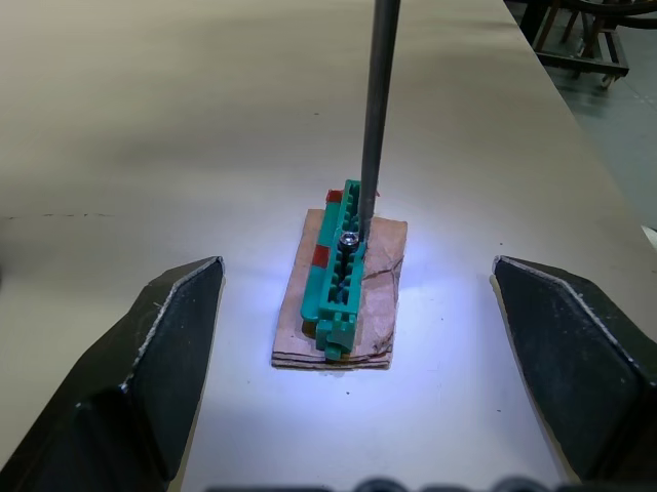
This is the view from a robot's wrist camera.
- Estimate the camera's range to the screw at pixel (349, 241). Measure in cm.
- I'd estimate 9.5 cm.
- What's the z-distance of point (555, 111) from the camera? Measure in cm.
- 16.7 cm from the camera.
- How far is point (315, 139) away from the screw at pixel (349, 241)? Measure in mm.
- Looks like 70 mm.
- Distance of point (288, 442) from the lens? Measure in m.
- Point (288, 442) sits about 0.082 m away.
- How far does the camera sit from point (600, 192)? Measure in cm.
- It's 13.1 cm away.
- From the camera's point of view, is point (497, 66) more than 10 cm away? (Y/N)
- Y
